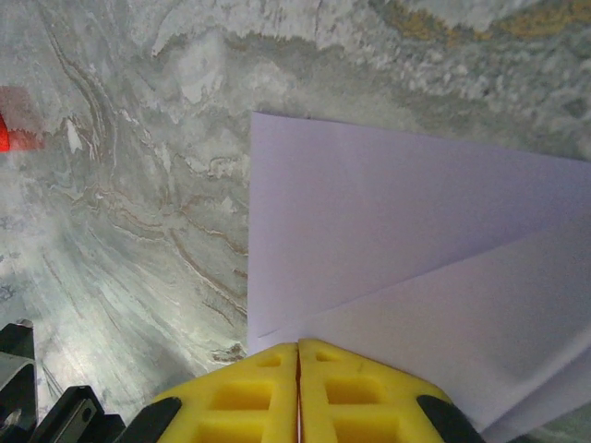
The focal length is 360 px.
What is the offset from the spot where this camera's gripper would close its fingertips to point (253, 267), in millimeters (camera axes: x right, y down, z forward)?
(-13, -23, 9)

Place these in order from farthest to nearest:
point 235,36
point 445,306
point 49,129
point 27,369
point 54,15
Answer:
point 49,129
point 54,15
point 27,369
point 235,36
point 445,306

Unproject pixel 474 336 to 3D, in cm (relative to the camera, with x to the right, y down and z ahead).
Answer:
(3.0, 2.0, 6.1)

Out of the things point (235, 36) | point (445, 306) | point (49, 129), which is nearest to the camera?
point (445, 306)

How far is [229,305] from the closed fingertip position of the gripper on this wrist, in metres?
0.034

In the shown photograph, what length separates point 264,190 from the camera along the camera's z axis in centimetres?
9.1

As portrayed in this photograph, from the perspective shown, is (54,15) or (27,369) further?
(54,15)

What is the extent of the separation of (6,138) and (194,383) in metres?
0.378

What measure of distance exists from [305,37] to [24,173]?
35.2cm

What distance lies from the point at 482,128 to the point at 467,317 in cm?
3.1

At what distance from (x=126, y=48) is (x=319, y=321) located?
114 millimetres

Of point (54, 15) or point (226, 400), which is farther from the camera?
point (54, 15)

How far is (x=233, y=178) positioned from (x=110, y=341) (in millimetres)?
205

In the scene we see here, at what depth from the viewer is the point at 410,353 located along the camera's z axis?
7.2 cm

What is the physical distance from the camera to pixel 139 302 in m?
0.180

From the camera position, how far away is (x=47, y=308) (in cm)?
42.8

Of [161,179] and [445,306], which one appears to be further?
[161,179]

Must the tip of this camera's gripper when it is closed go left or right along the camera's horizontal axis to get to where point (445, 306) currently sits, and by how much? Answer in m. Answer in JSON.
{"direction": "right", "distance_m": 0.025}

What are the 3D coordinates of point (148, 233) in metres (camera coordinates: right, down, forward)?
(-0.062, 0.005, 0.151)

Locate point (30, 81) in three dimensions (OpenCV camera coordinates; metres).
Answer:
(-0.170, -0.090, 0.229)

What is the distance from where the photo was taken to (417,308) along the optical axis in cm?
6.8

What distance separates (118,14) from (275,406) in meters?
0.134

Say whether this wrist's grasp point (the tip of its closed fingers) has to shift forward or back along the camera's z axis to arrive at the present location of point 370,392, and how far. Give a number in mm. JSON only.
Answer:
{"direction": "back", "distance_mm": 22}

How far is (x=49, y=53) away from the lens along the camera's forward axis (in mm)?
188

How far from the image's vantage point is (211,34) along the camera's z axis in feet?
0.298

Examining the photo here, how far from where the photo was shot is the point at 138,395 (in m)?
0.227

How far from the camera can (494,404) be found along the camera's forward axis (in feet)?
0.202
